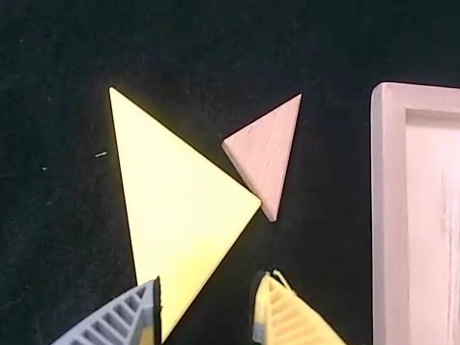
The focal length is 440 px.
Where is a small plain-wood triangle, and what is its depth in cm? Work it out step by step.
Pixel: (266, 156)
Endpoints: (221, 145), (288, 158)
Size in the image = sqrt((288 - 221)^2 + (158 - 145)^2) = 68 px
True size: about 2.6 cm
Distance from the camera = focal length * true size / size in the image = 440 * 2.6 / 68 = 16.8 cm
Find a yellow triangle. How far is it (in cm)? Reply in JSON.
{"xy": [175, 214], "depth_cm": 15.6}
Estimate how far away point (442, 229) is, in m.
0.167
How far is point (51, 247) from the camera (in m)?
0.155
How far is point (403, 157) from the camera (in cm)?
16.9
